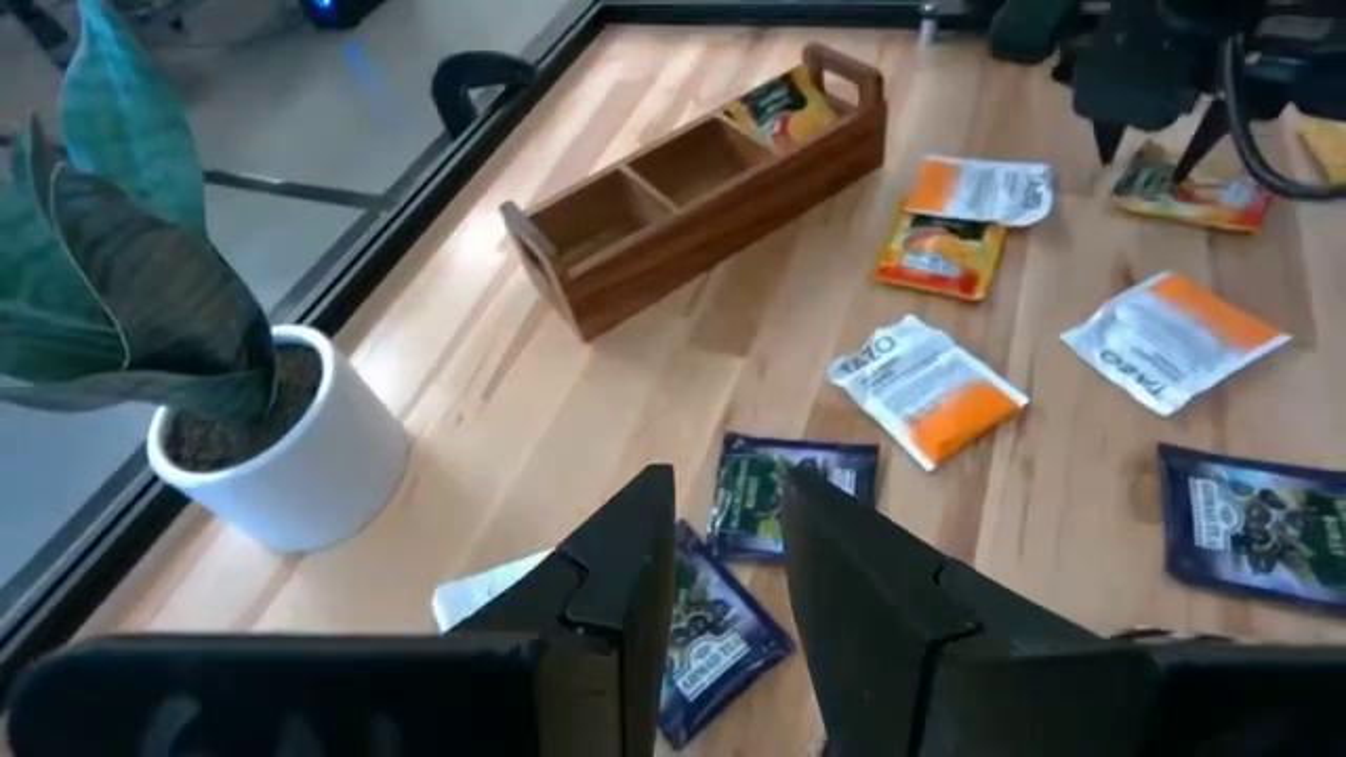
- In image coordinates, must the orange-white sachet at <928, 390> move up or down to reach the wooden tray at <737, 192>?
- up
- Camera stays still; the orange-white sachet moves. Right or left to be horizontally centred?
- left
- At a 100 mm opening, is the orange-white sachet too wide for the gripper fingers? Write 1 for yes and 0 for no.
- 0
